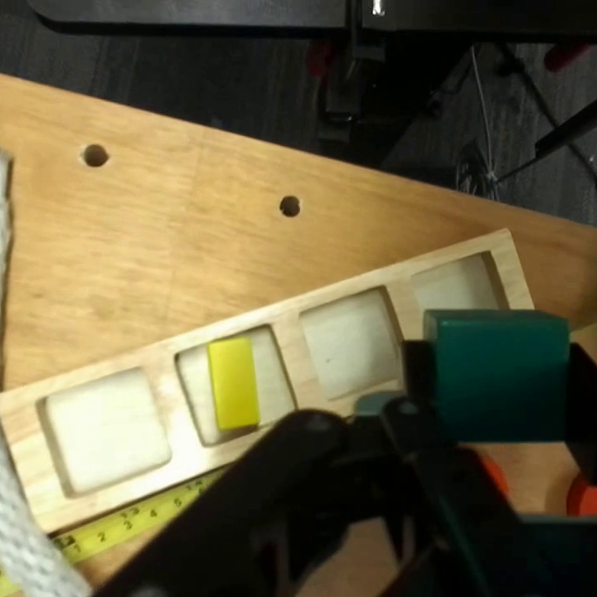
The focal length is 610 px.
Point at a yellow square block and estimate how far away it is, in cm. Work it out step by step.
Pixel: (233, 384)
Endpoints: (228, 339), (239, 429)
Span in pixels = sqrt((239 - 228)^2 + (429 - 339)^2) = 91 px
True span ≈ 3.3 cm
Distance from the camera = focal length * true span / span in pixels = 610 * 3.3 / 91 = 22.1 cm
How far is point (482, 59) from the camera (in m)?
1.252
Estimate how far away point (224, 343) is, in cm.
22.3
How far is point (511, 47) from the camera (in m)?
1.272
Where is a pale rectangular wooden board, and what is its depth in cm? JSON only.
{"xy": [298, 357], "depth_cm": 24.5}
